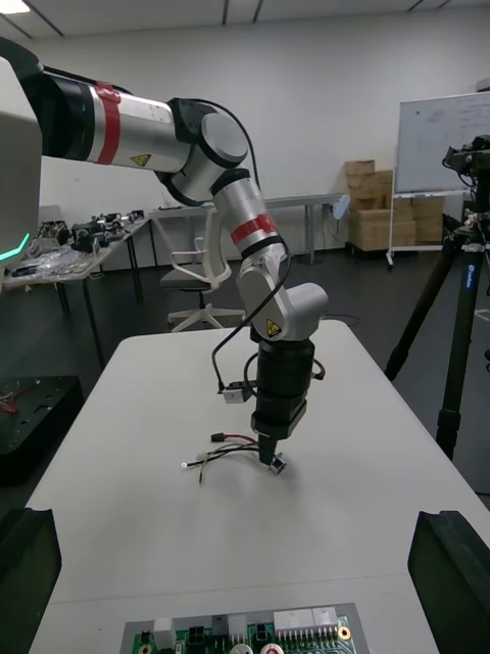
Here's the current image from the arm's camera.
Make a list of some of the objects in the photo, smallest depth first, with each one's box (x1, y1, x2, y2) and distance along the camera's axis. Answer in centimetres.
black tripod: [385, 226, 485, 460]; 100.8 cm
office chair: [160, 209, 244, 333]; 285.6 cm
whiteboard: [395, 93, 490, 193]; 410.3 cm
cardboard box: [411, 197, 445, 219]; 454.7 cm
cardboard box: [393, 208, 414, 223]; 455.6 cm
cardboard box: [415, 216, 443, 244]; 464.4 cm
cardboard box: [376, 170, 393, 193]; 465.2 cm
cardboard box: [349, 219, 415, 251]; 465.9 cm
cardboard box: [346, 173, 379, 189]; 467.2 cm
cardboard box: [345, 160, 375, 175]; 470.6 cm
cardboard box: [349, 186, 384, 201]; 472.6 cm
cardboard box: [350, 195, 384, 211]; 477.4 cm

